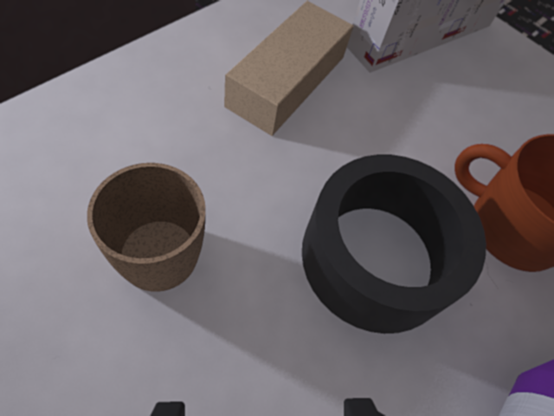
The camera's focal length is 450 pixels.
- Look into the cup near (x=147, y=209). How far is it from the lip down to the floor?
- ~56 mm
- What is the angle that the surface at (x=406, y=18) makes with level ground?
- ~90°
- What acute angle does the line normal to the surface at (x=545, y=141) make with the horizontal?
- ~0°
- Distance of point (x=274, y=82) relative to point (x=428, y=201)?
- ~136 mm
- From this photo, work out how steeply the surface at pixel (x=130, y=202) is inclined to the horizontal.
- ~85°
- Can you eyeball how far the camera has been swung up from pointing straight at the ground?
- ~30°
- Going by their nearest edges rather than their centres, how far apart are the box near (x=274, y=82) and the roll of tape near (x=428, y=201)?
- ~69 mm
